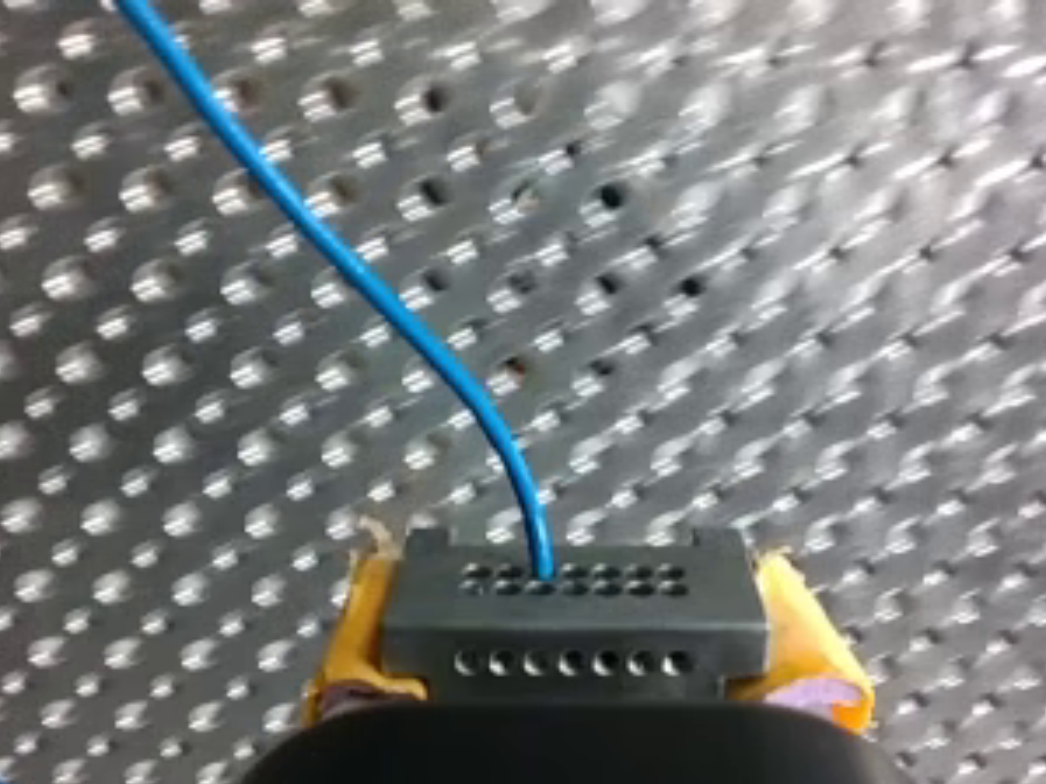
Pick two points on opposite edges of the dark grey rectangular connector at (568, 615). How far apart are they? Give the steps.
Real size ≈ 4.1 cm
Edges: (383, 613), (764, 618)
Size in the image = √((764 - 383)² + (618 - 613)²) = 381 px
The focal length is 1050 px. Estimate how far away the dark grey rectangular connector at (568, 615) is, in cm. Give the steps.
Distance from the camera = focal length · real size / size in the image = 1050 · 4.1 / 381 = 11.3 cm
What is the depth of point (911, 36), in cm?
21.8
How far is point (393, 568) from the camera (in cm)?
12.6
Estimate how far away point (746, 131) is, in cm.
22.6
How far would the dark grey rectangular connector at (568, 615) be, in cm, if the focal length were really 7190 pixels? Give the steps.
Distance from the camera = focal length · real size / size in the image = 7190 · 4.1 / 381 = 77.4 cm
